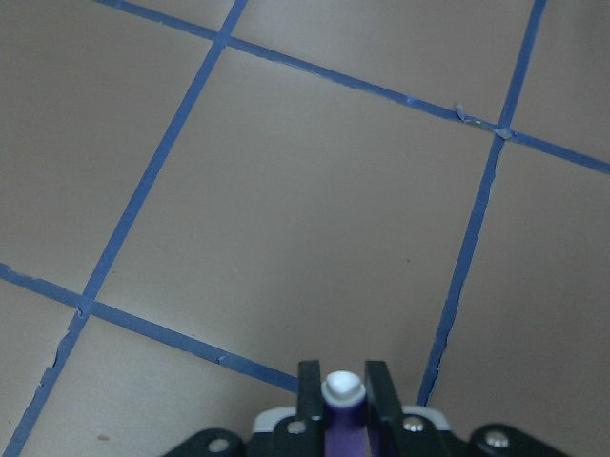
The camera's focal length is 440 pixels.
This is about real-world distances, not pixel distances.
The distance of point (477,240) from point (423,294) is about 60 millimeters.
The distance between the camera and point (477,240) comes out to 333 millimeters.
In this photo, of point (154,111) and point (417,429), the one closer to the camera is point (417,429).
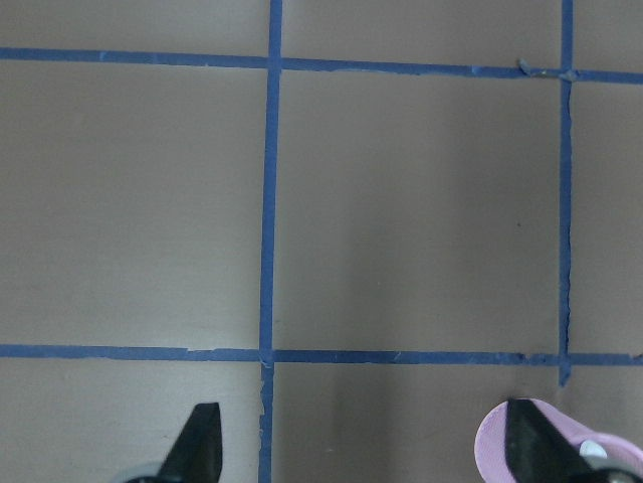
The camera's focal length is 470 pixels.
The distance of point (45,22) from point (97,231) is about 180 millimeters.
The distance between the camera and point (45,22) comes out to 384 millimeters.
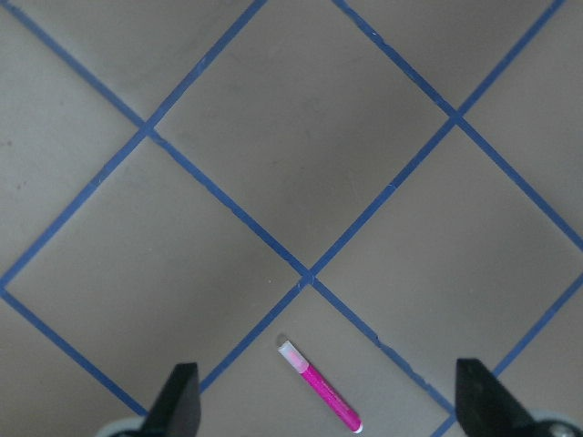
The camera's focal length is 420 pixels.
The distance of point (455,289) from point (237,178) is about 276 millimeters.
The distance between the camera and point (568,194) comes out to 479 millimeters.
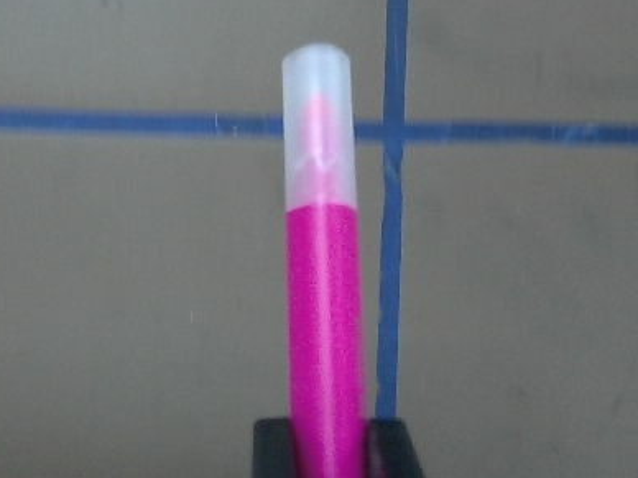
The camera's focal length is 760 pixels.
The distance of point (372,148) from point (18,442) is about 223 millimeters.
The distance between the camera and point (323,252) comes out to 162 millimeters.
